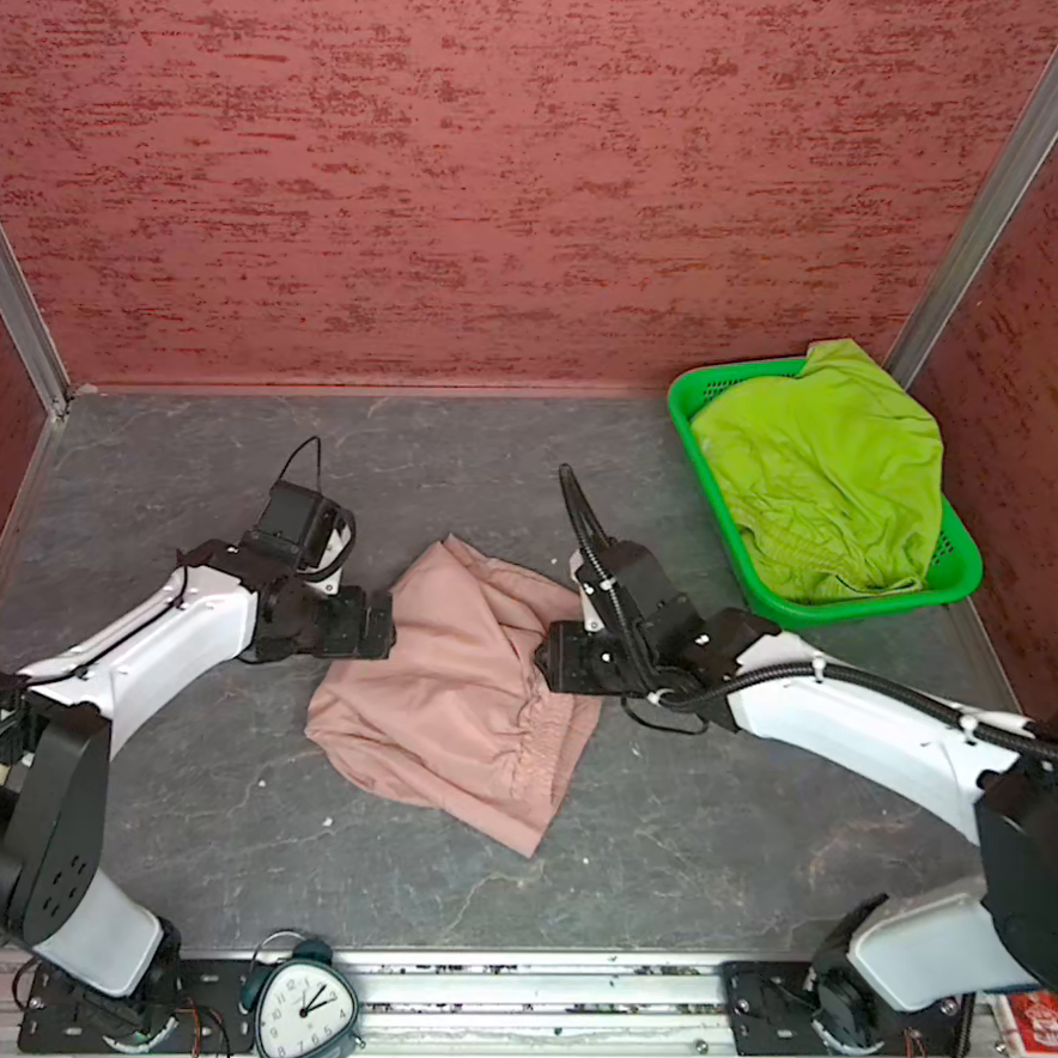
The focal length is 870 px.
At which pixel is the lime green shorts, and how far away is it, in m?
(828, 475), 1.089 m
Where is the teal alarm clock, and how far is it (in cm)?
(304, 1009), 71.7 cm
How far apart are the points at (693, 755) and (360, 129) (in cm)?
76.2
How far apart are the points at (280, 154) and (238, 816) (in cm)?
70.9
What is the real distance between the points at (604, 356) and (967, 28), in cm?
53.6
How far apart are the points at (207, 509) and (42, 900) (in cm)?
68.5
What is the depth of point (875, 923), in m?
0.639
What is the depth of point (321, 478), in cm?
113.8
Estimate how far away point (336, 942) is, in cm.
79.2
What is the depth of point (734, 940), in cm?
79.9
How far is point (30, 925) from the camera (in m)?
0.447
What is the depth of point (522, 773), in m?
0.837
